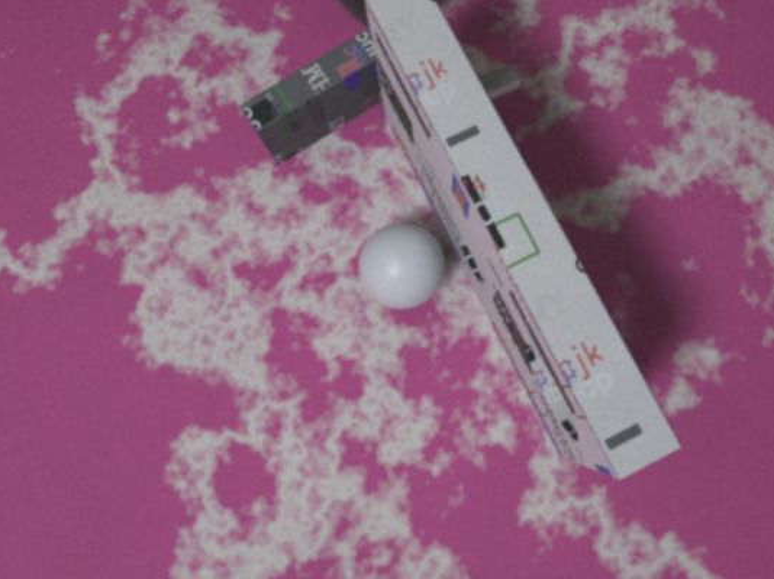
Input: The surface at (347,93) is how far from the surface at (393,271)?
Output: 9.8 centimetres.
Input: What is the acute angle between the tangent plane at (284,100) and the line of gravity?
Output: 90°.
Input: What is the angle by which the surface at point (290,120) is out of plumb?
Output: 1°.
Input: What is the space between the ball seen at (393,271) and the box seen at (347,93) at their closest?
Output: 6.7 centimetres.
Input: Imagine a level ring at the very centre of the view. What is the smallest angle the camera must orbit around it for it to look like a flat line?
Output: 80°.
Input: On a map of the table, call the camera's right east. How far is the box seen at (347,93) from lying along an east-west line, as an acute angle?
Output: 33°.
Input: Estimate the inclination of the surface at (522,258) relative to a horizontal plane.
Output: 0°.
